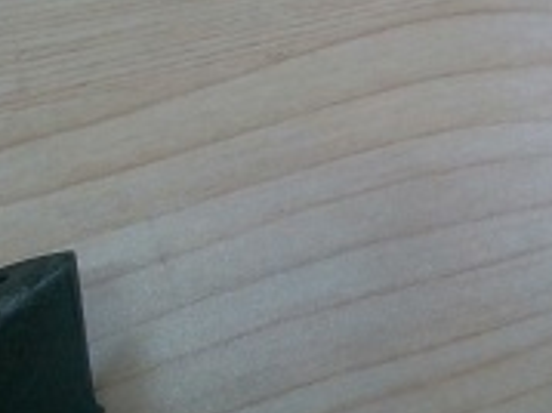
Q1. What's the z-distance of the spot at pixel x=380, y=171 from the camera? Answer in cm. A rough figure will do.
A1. The estimated depth of the spot at pixel x=380, y=171 from the camera is 12 centimetres.

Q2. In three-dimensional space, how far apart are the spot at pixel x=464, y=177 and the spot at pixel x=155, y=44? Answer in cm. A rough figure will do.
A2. The spot at pixel x=464, y=177 and the spot at pixel x=155, y=44 sit about 6 centimetres from each other.

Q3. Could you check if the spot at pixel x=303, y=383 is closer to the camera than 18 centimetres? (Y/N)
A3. Y

